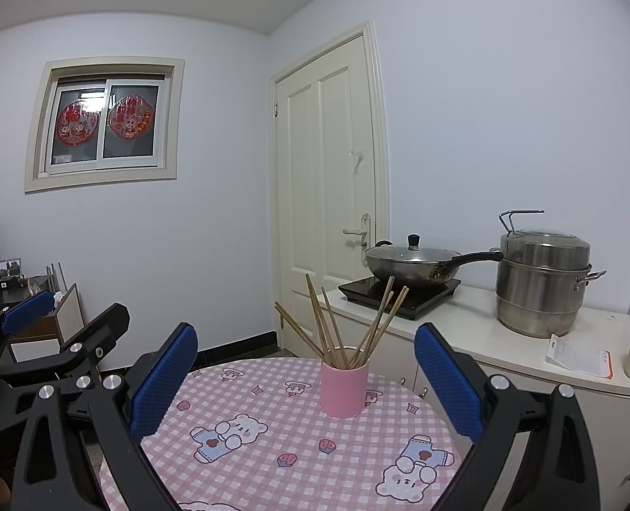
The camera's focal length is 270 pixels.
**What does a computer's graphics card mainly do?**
It mainly processes and produces the images shown on the screen.

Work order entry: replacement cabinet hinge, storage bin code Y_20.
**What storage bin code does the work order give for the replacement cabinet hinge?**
The storage bin code is Y_20.

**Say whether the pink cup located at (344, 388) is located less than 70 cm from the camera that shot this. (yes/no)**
yes

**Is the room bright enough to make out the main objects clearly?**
The room is evenly lit, and the main objects are easy to make out.

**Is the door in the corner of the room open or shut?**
The door is shut.

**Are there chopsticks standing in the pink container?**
Yes, several wooden chopsticks are standing in it.

